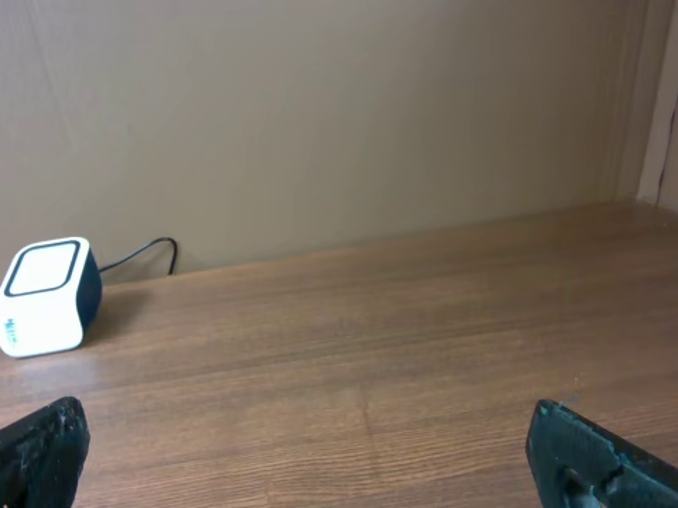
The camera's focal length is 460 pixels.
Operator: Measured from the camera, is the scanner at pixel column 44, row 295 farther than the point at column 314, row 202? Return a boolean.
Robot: False
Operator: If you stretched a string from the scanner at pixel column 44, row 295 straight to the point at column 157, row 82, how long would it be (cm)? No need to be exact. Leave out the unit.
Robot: 28
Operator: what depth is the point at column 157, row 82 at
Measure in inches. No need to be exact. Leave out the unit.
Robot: 21
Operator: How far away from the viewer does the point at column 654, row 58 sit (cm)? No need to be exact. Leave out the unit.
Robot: 63
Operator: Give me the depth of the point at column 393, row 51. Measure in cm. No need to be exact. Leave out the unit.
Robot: 57
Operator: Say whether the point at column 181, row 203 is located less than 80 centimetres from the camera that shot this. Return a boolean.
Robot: True
